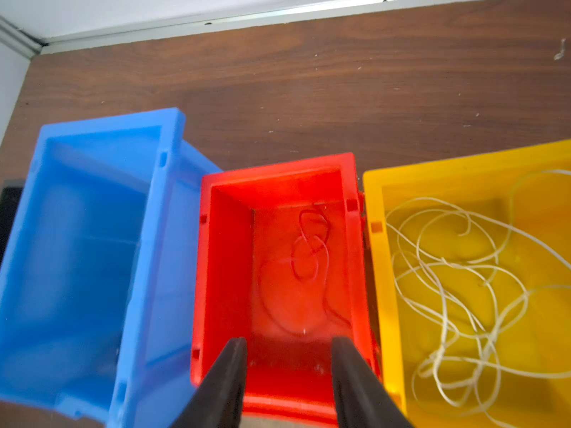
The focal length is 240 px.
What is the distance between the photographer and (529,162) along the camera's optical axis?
0.469ft

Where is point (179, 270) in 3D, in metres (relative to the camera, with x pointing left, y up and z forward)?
(0.080, -0.040, 0.178)

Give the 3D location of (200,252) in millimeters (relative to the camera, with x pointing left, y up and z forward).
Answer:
(65, -28, 181)

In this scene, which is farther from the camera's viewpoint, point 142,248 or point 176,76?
point 176,76

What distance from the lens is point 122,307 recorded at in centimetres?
27.9

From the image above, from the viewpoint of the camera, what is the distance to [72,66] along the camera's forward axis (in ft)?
1.368

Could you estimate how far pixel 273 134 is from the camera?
0.925 ft

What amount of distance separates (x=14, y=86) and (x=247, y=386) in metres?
0.666

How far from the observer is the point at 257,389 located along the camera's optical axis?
0.616 feet

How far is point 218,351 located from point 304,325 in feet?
0.266

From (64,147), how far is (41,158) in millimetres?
20

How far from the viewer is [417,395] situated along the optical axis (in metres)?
0.190

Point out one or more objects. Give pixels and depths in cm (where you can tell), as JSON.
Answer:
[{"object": "yellow bin", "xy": [375, 260], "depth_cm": 15.1}, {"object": "red bin", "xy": [221, 260], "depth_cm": 19.6}, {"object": "red cable", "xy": [327, 258]}]

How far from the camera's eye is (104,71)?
1.280ft

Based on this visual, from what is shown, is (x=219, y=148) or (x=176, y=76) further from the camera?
(x=176, y=76)

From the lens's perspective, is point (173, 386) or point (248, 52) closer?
point (173, 386)

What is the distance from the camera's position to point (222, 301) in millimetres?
192

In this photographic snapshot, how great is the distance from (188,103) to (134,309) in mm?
272
